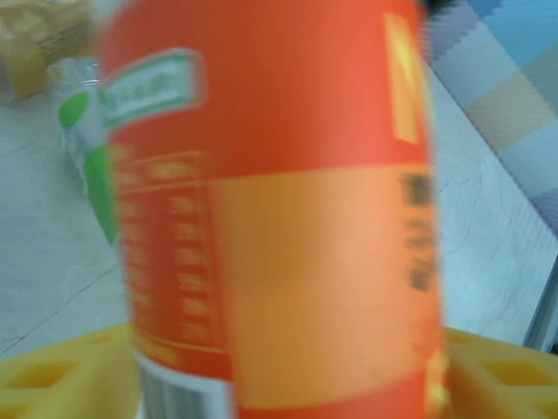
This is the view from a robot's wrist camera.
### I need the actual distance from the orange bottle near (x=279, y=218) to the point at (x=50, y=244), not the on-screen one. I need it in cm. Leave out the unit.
18.4

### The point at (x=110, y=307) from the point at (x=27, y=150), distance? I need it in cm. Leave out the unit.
10.5

